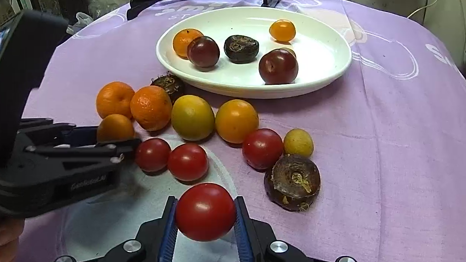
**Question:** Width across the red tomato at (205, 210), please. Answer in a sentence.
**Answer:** My estimate is 29 mm.

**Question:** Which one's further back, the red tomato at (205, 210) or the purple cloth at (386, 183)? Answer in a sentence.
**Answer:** I think the purple cloth.

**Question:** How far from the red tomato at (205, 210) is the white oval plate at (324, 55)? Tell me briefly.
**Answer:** Somewhere around 276 mm.

